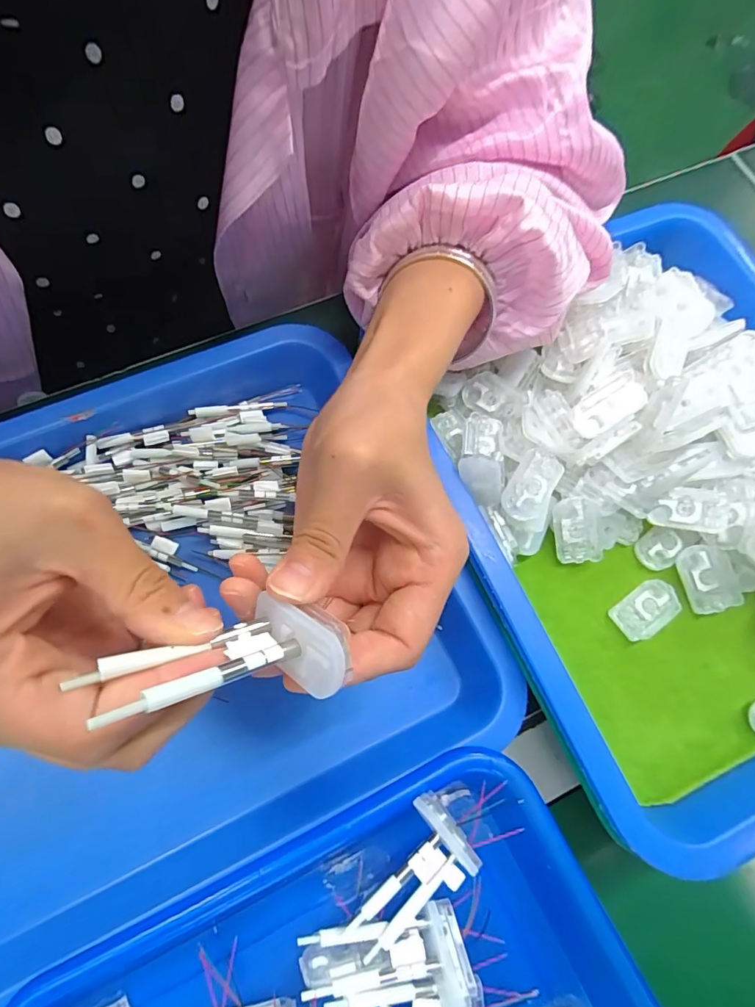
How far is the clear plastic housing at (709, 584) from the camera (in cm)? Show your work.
Opposite edges: (696, 544), (722, 612)
Actual size ≈ 4.0 cm
Size in pixels = sqrt((722 - 696)^2 + (612 - 544)^2) = 73 px
Focal length ≈ 450 px
Depth = focal length * actual size / size in pixels = 450 * 4.0 / 73 = 24.7 cm
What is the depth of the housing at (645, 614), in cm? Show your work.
Opposite edges: (619, 631), (673, 587)
Actual size ≈ 3.9 cm
Size in pixels = sqrt((673 - 619)^2 + (631 - 587)^2) = 70 px
Depth = focal length * actual size / size in pixels = 450 * 3.9 / 70 = 25.1 cm
